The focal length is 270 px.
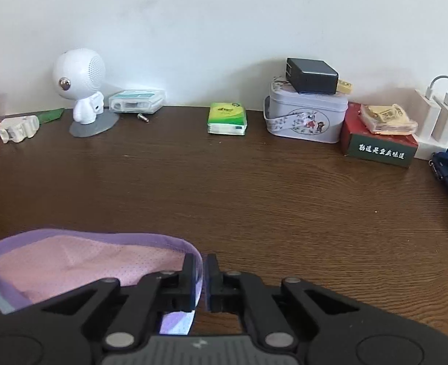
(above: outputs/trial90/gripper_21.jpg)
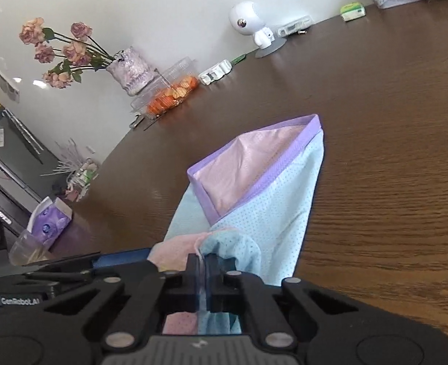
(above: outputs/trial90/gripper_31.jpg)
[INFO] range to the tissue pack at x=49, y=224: 25.0 inches
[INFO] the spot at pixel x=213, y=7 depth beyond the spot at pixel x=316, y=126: 15.1 inches
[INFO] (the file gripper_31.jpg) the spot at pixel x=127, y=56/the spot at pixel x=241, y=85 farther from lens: the spot at pixel x=127, y=56
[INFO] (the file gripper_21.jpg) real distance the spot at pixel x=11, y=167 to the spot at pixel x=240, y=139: 14.0 inches
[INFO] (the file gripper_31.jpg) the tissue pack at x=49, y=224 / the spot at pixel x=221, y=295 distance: 28.6 inches
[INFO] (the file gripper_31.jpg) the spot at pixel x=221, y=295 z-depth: 3.6 inches
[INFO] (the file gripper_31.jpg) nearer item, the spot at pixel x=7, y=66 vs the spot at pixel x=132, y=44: the spot at pixel x=132, y=44
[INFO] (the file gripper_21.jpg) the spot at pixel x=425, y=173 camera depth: 12.2 inches
